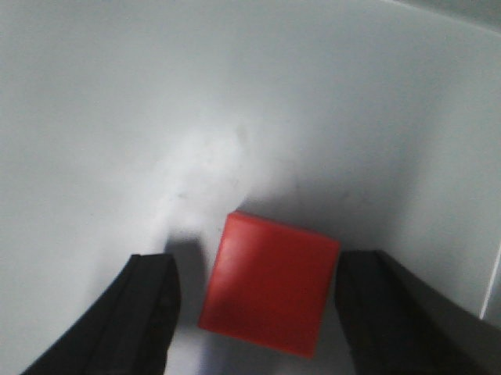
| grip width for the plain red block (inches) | 1.3 |
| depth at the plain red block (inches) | 4.5 |
